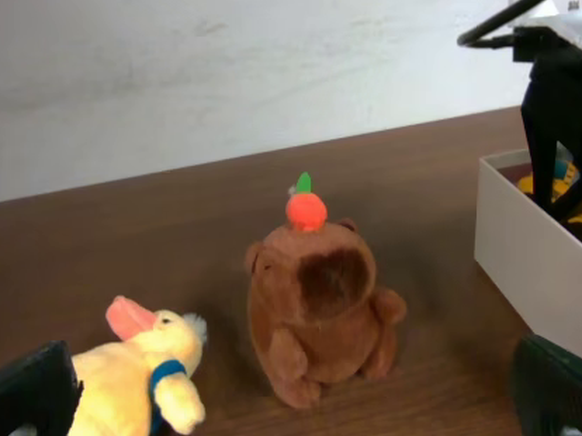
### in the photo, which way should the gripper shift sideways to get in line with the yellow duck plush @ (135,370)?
Left

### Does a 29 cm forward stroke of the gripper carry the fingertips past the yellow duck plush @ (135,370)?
Yes

